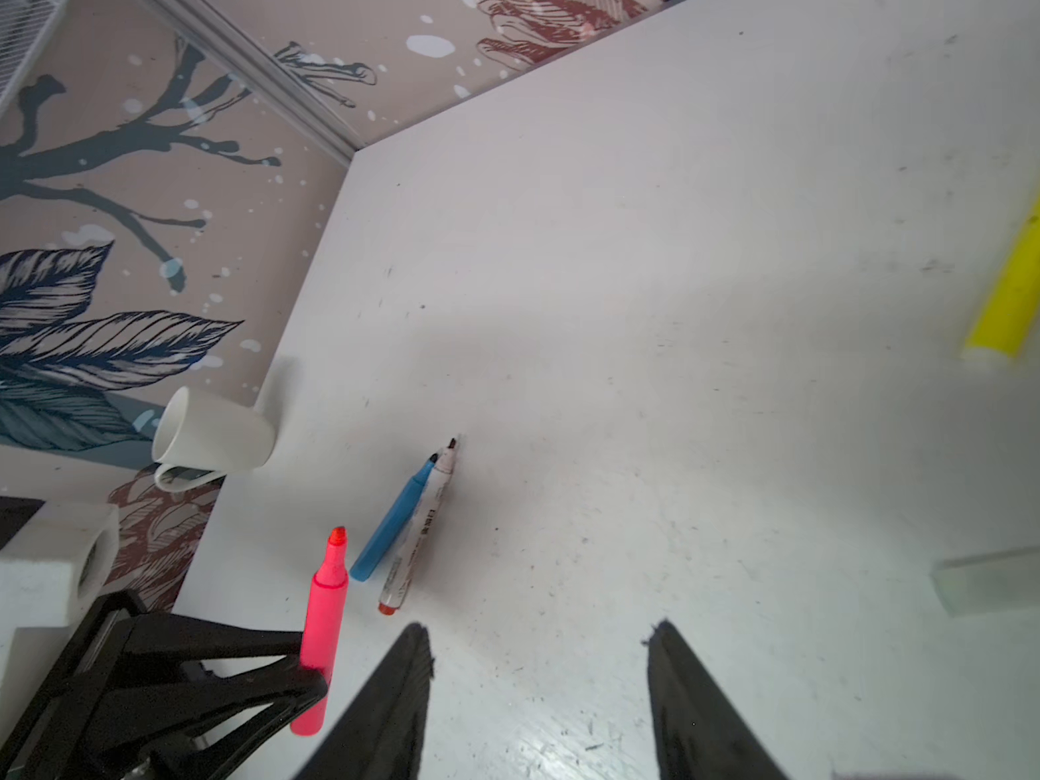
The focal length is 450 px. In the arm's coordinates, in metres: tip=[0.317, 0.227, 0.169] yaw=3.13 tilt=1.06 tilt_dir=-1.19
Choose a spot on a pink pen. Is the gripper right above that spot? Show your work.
Pink pen: pixel (330, 584)
Going straight down, the gripper lands at: (728, 640)
Error right in the image ≈ -0.130 m
Error up in the image ≈ 0.018 m
Image right, in the arm's axes = (cos(yaw), sin(yaw)) = (cos(3.13), sin(3.13)) = (-1.000, 0.012)
Image up, in the arm's axes = (-sin(yaw), cos(yaw)) = (-0.012, -1.000)
Move = error right * image right + error up * image up = -0.130 * (-1.000, 0.012) + 0.018 * (-0.012, -1.000) = (0.130, -0.020) m
Goal = tip + move = (0.317, 0.227) + (0.130, -0.020) = (0.447, 0.207) m
Distance to move = sqrt(0.130^2 + (-0.020)^2) = 0.132 m
Lined up (within 0.02 m)? 0.132 >= 0.02, so no
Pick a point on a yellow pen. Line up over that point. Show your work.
Yellow pen: pixel (998, 335)
Going straight down, the gripper lands at: (728, 640)
Error right in the image ≈ 0.128 m
Error up in the image ≈ 0.101 m
Image right, in the arm's axes = (cos(yaw), sin(yaw)) = (cos(3.13), sin(3.13)) = (-1.000, 0.012)
Image up, in the arm's axes = (-sin(yaw), cos(yaw)) = (-0.012, -1.000)
Move = error right * image right + error up * image up = 0.128 * (-1.000, 0.012) + 0.101 * (-0.012, -1.000) = (-0.129, -0.099) m
Goal = tip + move = (0.317, 0.227) + (-0.129, -0.099) = (0.188, 0.128) m
Distance to move = sqrt((-0.129)^2 + (-0.099)^2) = 0.163 m
Lined up to begin with (within 0.02 m)? 0.163 >= 0.02, so no
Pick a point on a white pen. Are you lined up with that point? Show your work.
White pen: pixel (427, 506)
Going straight down, the gripper lands at: (728, 640)
Error right in the image ≈ -0.203 m
Error up in the image ≈ 0.083 m
Image right, in the arm's axes = (cos(yaw), sin(yaw)) = (cos(3.13), sin(3.13)) = (-1.000, 0.012)
Image up, in the arm's axes = (-sin(yaw), cos(yaw)) = (-0.012, -1.000)
Move = error right * image right + error up * image up = -0.203 * (-1.000, 0.012) + 0.083 * (-0.012, -1.000) = (0.202, -0.085) m
Goal = tip + move = (0.317, 0.227) + (0.202, -0.085) = (0.519, 0.142) m
Distance to move = sqrt(0.202^2 + (-0.085)^2) = 0.219 m
Lined up (within 0.02 m)? 0.219 >= 0.02, so no
